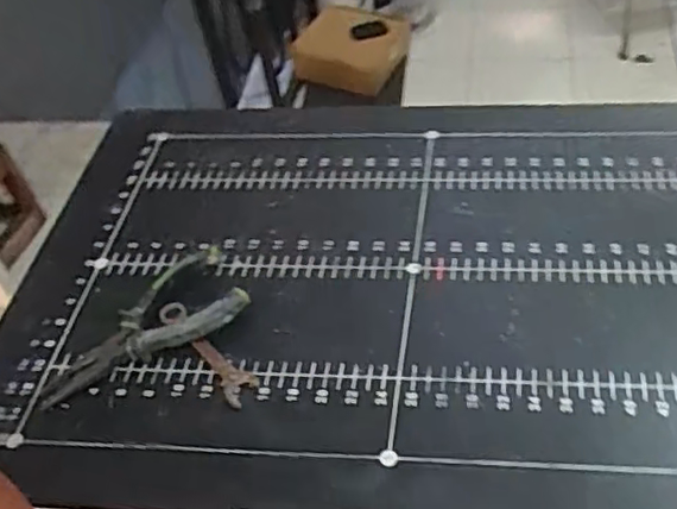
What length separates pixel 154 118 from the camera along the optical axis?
0.749m

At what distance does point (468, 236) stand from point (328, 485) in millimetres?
229

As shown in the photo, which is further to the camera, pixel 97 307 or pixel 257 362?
pixel 97 307

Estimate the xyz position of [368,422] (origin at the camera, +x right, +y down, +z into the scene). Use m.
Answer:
(0.019, 0.109, 0.471)

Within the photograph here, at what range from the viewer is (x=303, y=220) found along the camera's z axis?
2.034ft

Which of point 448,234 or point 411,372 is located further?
point 448,234

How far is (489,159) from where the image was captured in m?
0.637

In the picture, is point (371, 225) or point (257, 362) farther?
point (371, 225)

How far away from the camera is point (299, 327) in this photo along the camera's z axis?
0.531 m

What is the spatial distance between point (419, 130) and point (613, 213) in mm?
198

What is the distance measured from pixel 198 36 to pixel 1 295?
44.12 inches

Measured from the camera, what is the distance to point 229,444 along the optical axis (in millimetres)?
476

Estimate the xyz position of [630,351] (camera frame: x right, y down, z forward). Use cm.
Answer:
(19.3, 6.4, 46.8)

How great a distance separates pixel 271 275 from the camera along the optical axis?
1.925ft

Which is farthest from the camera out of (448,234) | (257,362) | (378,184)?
(378,184)

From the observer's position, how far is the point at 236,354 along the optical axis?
525 millimetres

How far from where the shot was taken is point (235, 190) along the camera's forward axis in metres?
0.665

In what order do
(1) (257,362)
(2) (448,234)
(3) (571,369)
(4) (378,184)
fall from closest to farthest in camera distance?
(3) (571,369)
(1) (257,362)
(2) (448,234)
(4) (378,184)

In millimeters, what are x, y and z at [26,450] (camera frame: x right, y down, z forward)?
(-204, 129, 502)

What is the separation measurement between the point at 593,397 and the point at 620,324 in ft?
0.214

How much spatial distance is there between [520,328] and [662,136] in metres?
0.259

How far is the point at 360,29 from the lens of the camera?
8.441 ft

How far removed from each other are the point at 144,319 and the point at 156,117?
0.897ft
